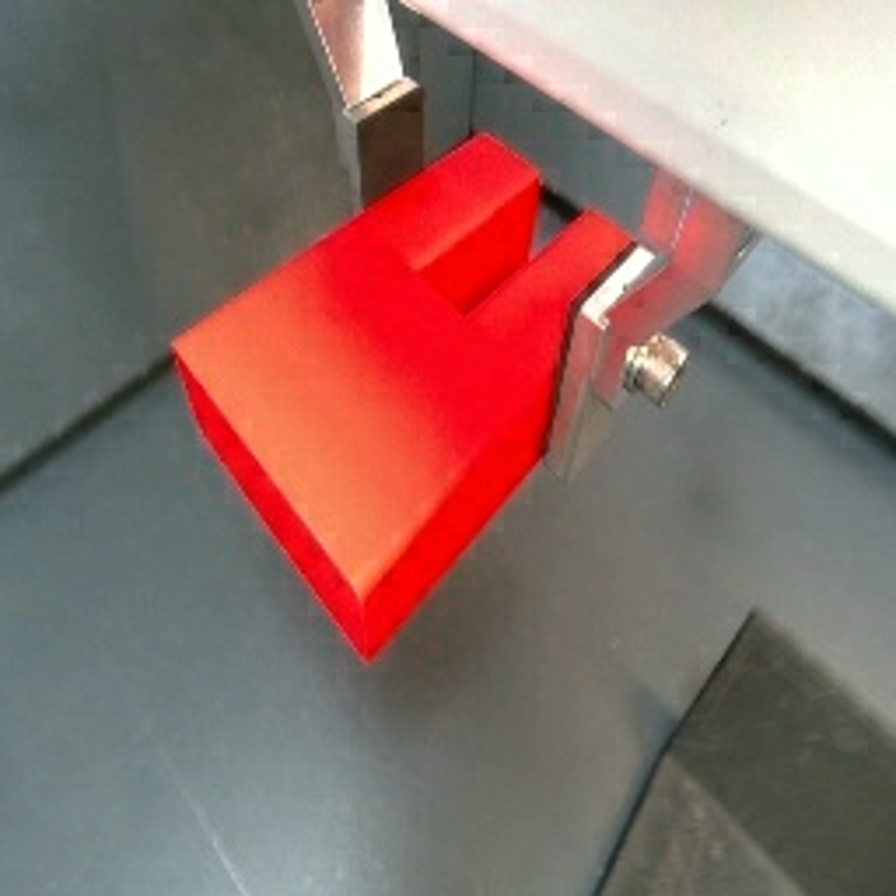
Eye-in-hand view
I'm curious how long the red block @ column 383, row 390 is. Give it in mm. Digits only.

110

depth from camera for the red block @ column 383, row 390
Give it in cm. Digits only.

11.9

